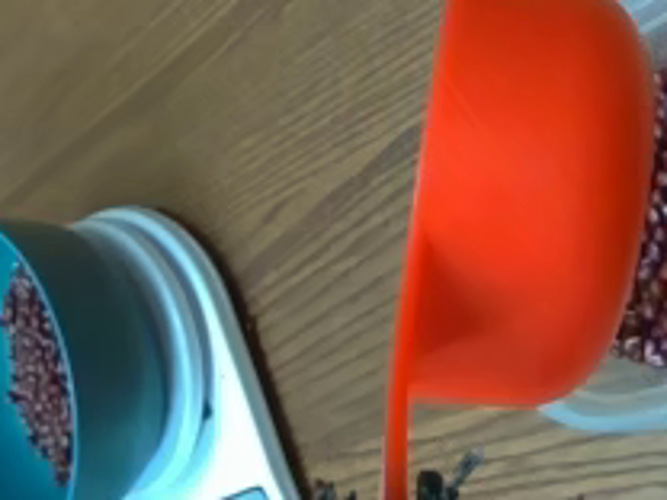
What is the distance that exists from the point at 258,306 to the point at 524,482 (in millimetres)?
161

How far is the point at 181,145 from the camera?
0.540 meters

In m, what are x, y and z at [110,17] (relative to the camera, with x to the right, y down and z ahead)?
(-0.119, -0.127, 0.569)

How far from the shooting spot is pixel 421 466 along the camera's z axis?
1.492 ft

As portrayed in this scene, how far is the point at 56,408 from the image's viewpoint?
538 mm

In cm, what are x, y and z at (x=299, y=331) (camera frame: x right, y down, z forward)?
(-1.4, 3.8, 49.6)

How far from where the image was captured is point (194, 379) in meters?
0.497

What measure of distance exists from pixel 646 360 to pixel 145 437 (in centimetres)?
24.8

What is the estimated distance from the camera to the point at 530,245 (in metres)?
0.113

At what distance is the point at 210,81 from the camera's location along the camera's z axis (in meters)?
0.520

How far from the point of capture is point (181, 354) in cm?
49.5

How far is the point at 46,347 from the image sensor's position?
0.529 m

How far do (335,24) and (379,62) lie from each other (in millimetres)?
32

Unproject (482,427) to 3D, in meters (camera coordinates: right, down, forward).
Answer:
(0.063, 0.073, 0.430)

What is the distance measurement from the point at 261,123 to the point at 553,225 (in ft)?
1.296

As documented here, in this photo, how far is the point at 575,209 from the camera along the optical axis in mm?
111
